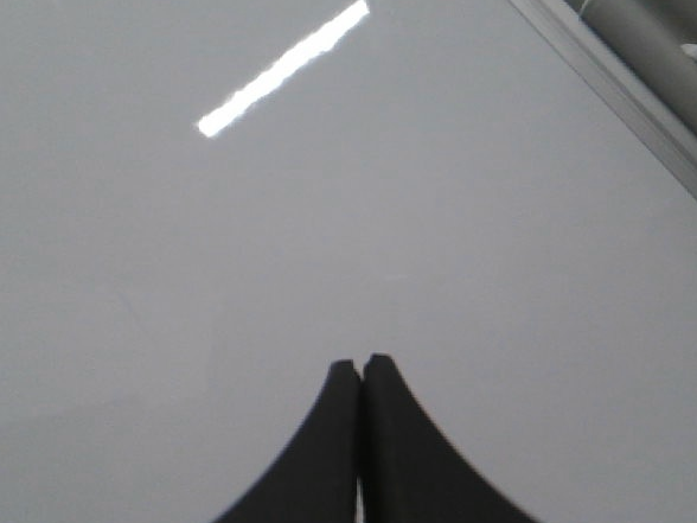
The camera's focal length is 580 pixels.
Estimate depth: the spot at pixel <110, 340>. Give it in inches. 12.5 in
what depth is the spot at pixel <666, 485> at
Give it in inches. 11.7 in
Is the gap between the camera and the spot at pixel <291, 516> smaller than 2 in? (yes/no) No
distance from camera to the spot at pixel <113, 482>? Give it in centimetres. 29.9 cm
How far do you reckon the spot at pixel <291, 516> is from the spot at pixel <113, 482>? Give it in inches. 10.7 in
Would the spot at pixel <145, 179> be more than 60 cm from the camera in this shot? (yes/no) No
